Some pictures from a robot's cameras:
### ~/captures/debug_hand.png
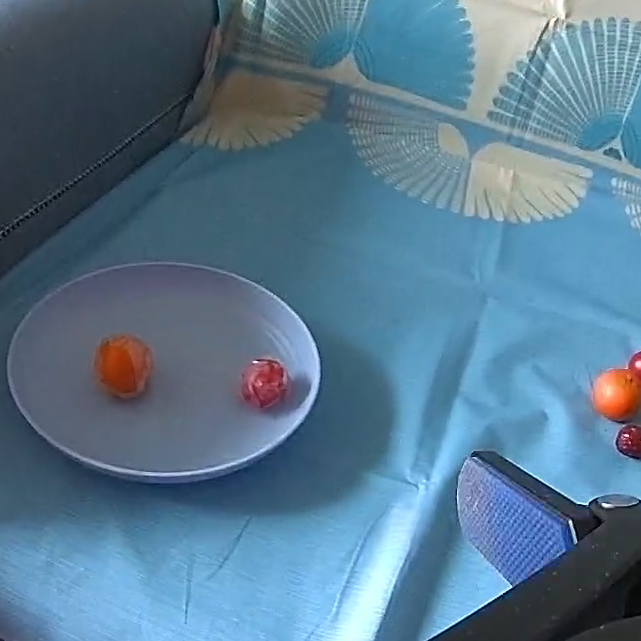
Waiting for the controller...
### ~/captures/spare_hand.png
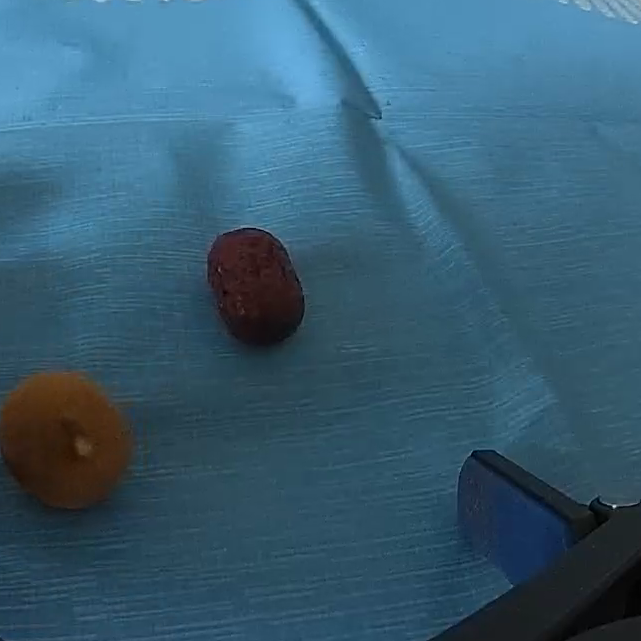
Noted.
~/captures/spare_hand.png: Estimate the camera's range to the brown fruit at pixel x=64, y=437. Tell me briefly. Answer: 5.4 inches.
